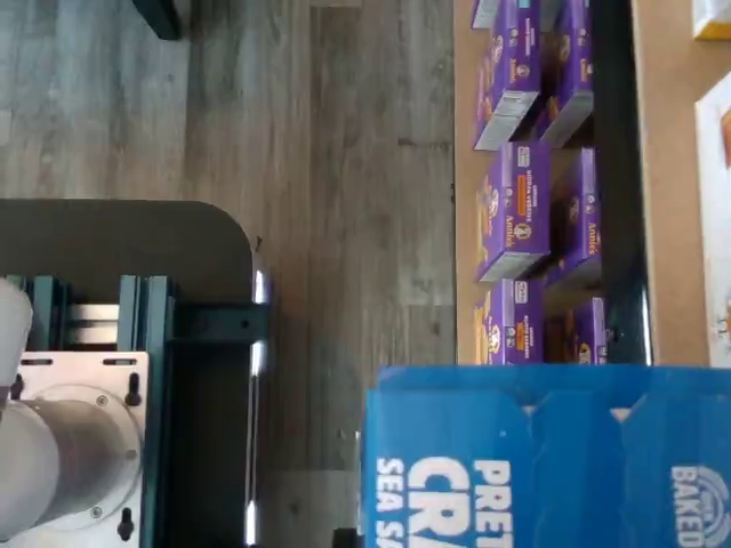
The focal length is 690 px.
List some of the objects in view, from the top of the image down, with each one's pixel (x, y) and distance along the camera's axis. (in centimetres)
1. purple box: [509, 73], 85.5 cm
2. purple box: [570, 104], 89.4 cm
3. purple box: [513, 202], 82.1 cm
4. purple box: [575, 239], 84.4 cm
5. purple box: [508, 327], 79.4 cm
6. purple box: [577, 336], 84.9 cm

